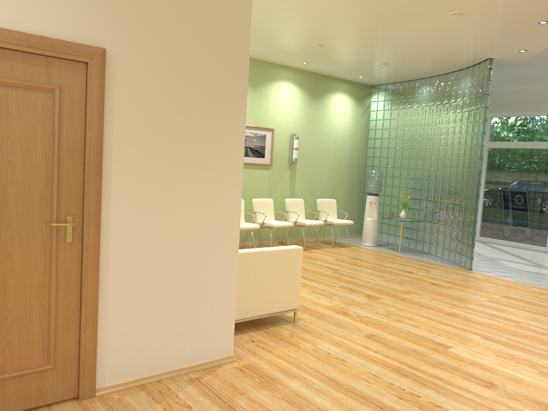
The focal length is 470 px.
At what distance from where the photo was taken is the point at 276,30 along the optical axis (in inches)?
258

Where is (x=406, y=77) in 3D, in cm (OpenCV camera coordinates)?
(257, -249, 921)

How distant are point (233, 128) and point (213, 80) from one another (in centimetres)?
36

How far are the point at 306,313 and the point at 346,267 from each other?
2.51 meters

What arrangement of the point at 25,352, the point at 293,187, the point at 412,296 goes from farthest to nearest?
the point at 293,187 > the point at 412,296 > the point at 25,352

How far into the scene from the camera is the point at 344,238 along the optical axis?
10276 millimetres

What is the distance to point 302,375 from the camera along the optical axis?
3.44 metres

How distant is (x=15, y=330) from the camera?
8.69 ft

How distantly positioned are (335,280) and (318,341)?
2.33 meters

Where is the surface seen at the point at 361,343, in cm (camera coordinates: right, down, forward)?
(76, 120, 415)

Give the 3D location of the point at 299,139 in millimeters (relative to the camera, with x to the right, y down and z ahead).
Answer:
(494, -1285, 9226)

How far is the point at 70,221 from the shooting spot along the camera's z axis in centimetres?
277

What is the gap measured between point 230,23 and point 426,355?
3.05 meters

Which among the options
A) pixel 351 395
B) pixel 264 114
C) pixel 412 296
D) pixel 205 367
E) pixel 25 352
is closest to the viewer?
pixel 25 352

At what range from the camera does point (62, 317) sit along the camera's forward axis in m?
2.80

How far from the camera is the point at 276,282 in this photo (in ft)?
14.3

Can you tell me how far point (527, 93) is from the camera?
33.7ft

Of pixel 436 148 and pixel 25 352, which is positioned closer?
pixel 25 352

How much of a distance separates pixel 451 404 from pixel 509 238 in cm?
864

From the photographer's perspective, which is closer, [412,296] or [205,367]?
[205,367]

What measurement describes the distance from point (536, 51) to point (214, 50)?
18.4 ft

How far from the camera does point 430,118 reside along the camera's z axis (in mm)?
9034

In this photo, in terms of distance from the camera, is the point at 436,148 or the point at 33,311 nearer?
the point at 33,311
